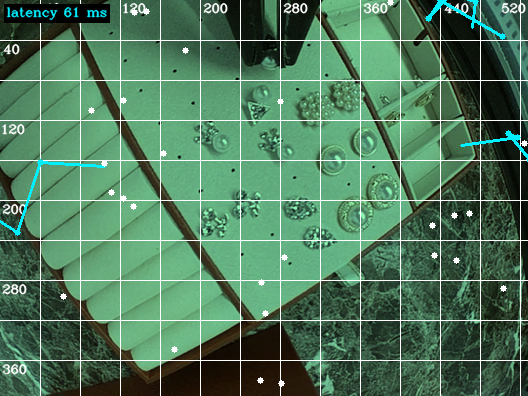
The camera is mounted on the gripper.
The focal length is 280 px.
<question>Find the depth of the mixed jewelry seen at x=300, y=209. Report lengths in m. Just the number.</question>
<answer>0.11</answer>
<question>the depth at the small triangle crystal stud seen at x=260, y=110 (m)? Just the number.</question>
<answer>0.10</answer>
